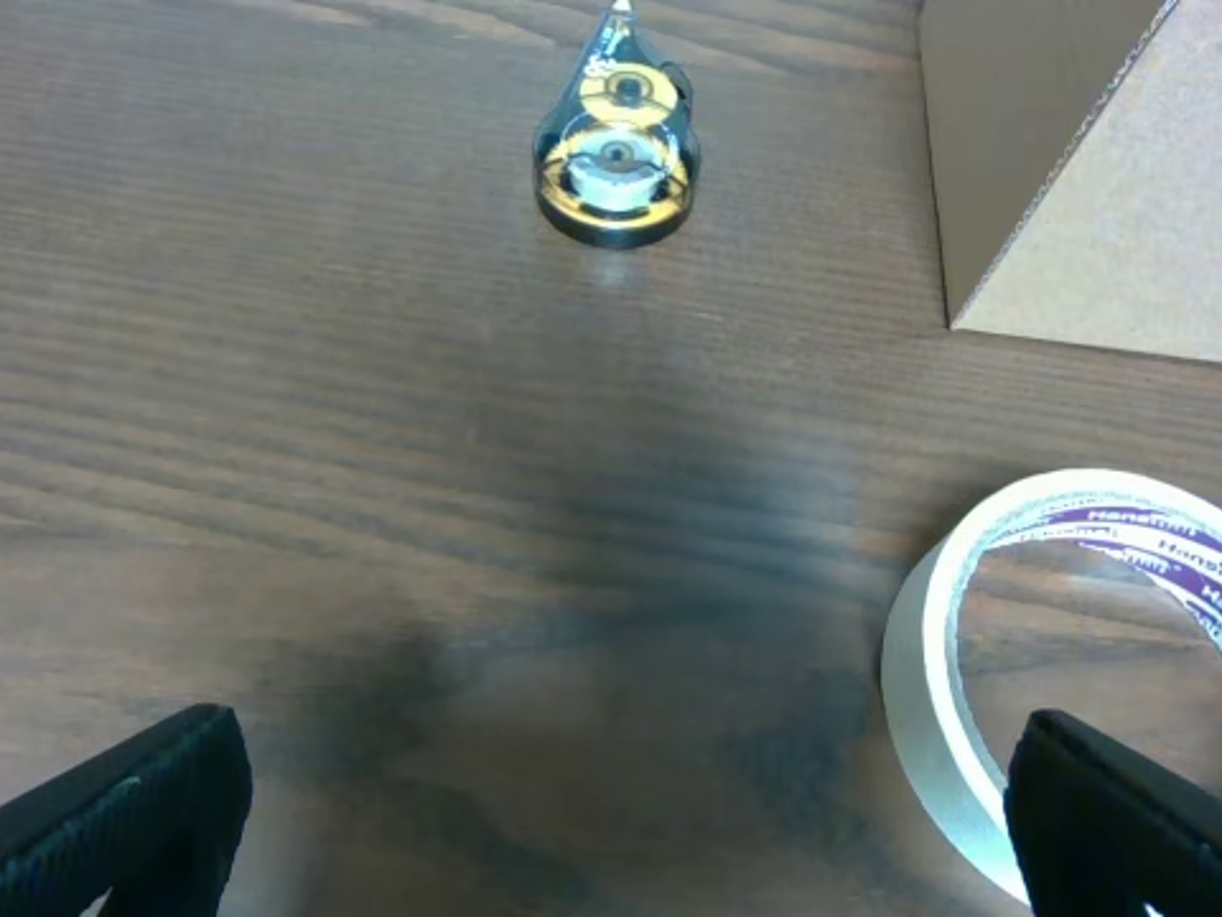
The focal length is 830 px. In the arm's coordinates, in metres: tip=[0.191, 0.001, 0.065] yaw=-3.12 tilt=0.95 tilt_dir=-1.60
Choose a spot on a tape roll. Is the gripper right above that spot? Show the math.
Tape roll: at (1106, 510)
Spot straight below the gripper: (590, 815)
Error right in the image ~ 0.112 m
Error up in the image ~ 0.062 m
Image right, in the arm's axes = (cos(yaw), sin(yaw)) = (cos(-3.12), sin(-3.12)) = (-1.000, -0.022)
Image up, in the arm's axes = (-sin(yaw), cos(yaw)) = (0.022, -1.000)
Move = error right * image right + error up * image up = 0.112 * (-1.000, -0.022) + 0.062 * (0.022, -1.000) = (-0.111, -0.064) m
New position = tip + move = (0.191, 0.001) + (-0.111, -0.064) = (0.080, -0.063) m
Distance to move = sqrt((-0.111)**2 + (-0.064)**2) = 0.128 m
Lined up (within 0.02 m)? 0.128 >= 0.02, so no
